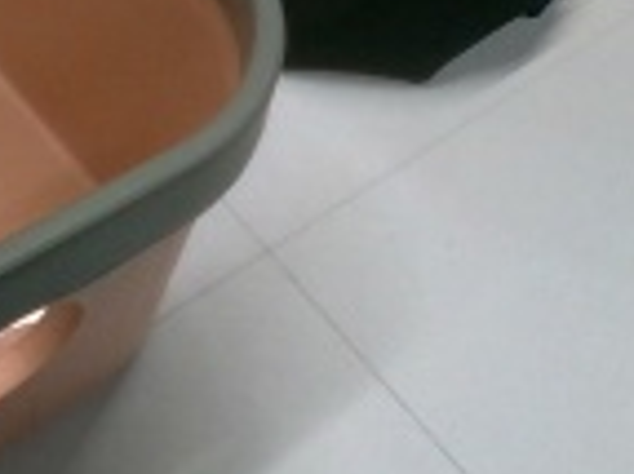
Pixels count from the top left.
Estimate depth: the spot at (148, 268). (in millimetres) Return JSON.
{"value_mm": 158}
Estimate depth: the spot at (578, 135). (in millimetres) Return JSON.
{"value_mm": 279}
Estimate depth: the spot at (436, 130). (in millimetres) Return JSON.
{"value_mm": 267}
